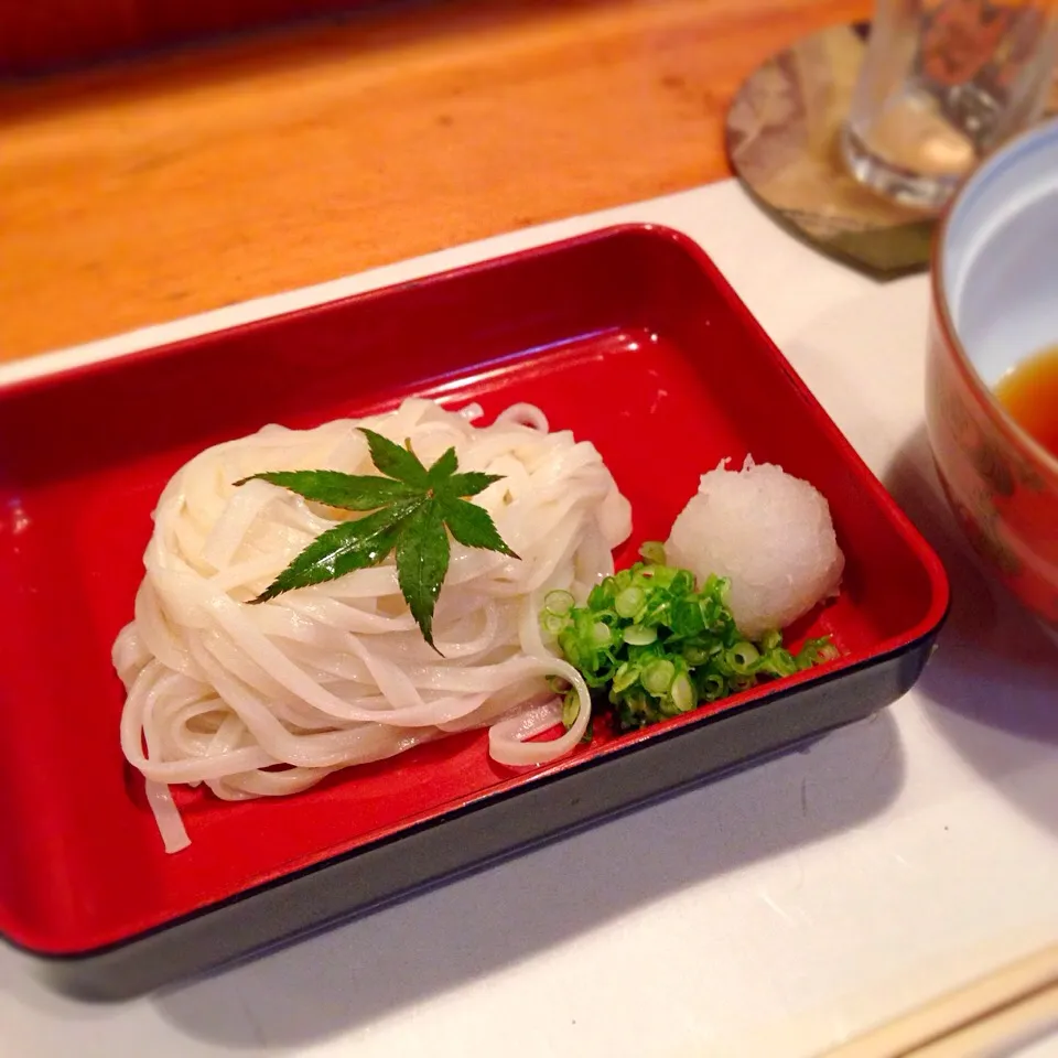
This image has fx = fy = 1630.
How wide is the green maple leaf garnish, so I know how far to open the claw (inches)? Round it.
Approximately 2 inches.
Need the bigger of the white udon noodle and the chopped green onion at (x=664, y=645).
The white udon noodle.
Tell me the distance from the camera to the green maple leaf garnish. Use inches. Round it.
Approximately 14 inches.
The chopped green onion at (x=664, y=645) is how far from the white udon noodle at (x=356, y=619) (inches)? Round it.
Approximately 3 inches.
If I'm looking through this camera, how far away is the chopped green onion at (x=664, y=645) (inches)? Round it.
Approximately 14 inches.
